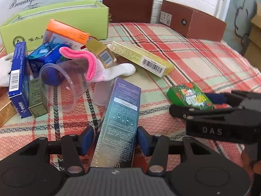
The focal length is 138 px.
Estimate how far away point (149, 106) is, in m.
0.20
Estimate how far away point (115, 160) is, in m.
0.11
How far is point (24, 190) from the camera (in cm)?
3.8
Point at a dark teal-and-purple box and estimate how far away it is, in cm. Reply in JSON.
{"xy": [122, 118], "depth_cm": 14.3}
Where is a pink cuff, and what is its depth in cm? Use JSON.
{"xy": [94, 68], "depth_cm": 15.5}
